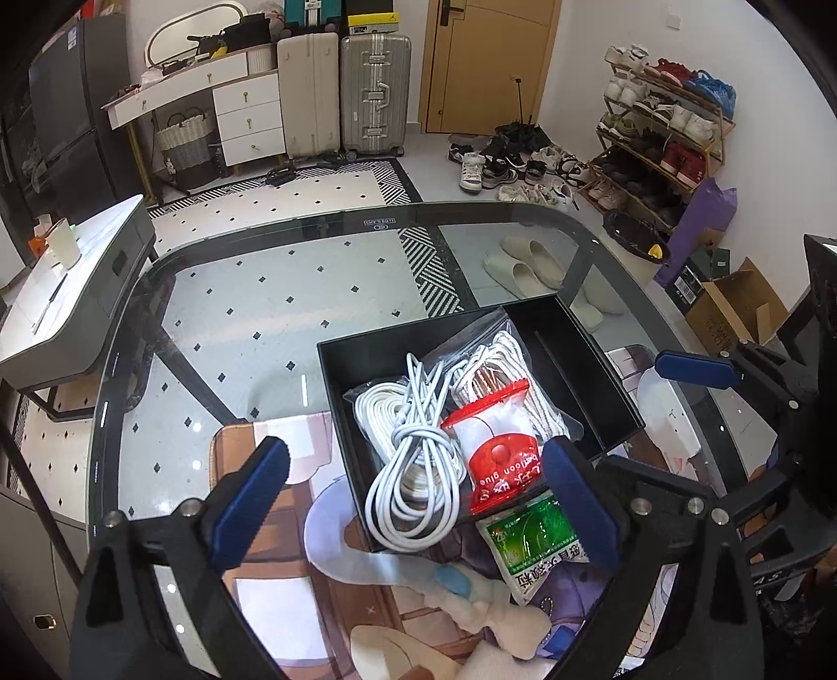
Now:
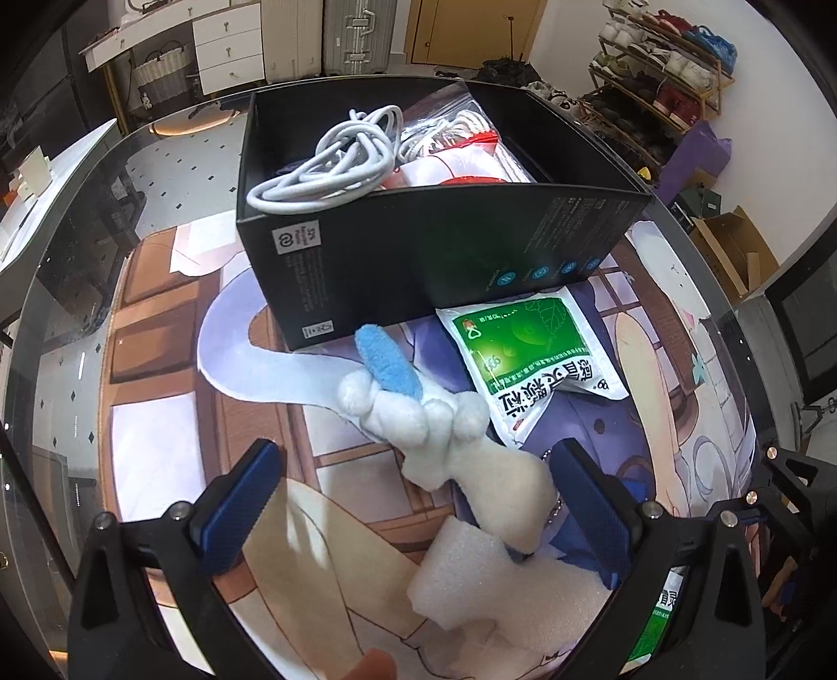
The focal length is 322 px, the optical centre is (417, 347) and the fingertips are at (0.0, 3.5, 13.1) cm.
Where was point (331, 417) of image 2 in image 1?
[410, 592]
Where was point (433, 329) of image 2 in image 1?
[473, 533]
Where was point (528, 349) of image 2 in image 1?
[537, 543]
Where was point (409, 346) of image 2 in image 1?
[458, 544]
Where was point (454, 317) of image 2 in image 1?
[488, 526]
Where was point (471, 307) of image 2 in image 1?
[499, 515]
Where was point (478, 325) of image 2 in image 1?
[504, 530]
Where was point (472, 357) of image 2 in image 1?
[499, 553]
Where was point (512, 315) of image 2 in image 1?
[528, 517]
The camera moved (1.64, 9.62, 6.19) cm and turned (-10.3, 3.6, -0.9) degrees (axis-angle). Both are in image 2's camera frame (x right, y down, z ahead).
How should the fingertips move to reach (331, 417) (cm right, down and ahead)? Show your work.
Same point in image 1: (410, 592)
Lens distortion: too large to triangulate
Depth ≈ 12.3 cm
Right of the camera ≈ -3.4 cm
Down from the camera ≈ 2.8 cm
Offset = (right, down, depth) − fingertips = (-3.4, 2.8, 12.3) − (0.0, 3.5, 13.1) = (-3.4, -0.7, -0.8) cm
Would the fingertips close on that exact spot? maybe
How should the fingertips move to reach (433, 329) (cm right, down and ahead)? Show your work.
Same point in image 1: (473, 533)
Lens distortion: too large to triangulate
Depth ≈ 14.7 cm
Right of the camera = (x − centre x) × depth / focal length = (433 − 417) × 14.7 / 322 = 0.7 cm
Down from the camera = (y − centre y) × depth / focal length = (329 − 347) × 14.7 / 322 = -0.8 cm
Offset = (right, down, depth) − fingertips = (0.7, -0.8, 14.7) − (0.0, 3.5, 13.1) = (0.7, -4.3, 1.6) cm
Would the fingertips close on that exact spot? no
